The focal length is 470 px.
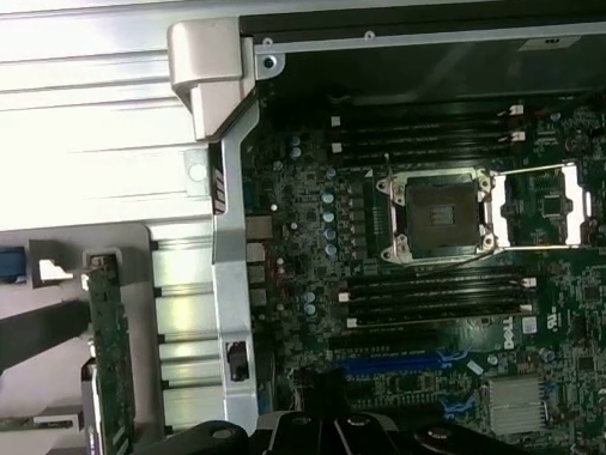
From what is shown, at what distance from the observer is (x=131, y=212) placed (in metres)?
0.394

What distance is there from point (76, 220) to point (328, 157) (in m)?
0.219

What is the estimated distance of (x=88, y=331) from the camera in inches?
15.28

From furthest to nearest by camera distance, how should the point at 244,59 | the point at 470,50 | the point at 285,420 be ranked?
the point at 470,50 → the point at 244,59 → the point at 285,420

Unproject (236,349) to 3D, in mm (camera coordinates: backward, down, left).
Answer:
(-229, 60, 33)

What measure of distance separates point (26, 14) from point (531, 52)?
0.390m

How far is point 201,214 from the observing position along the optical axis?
1.297 ft

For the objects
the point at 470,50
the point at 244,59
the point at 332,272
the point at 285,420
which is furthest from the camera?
the point at 332,272

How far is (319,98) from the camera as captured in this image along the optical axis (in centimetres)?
34.9

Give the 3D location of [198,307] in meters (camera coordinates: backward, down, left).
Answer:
(-0.395, 0.068, 0.089)

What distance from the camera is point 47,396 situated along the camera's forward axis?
15.10 inches

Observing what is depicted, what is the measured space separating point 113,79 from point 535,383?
43.0 cm

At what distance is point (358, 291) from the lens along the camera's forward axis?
1.234 ft

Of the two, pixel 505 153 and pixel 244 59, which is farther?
pixel 505 153

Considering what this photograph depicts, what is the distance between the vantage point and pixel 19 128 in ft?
1.290

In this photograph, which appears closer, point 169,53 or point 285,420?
point 285,420

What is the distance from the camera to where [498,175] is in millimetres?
375

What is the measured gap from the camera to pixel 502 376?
1.260ft

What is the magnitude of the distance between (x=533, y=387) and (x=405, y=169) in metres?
0.206

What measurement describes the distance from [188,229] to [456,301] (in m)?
0.229

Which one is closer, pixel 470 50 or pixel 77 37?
pixel 470 50

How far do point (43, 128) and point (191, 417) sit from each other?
0.902 feet

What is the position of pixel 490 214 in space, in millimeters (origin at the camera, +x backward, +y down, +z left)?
(-379, -10, -149)
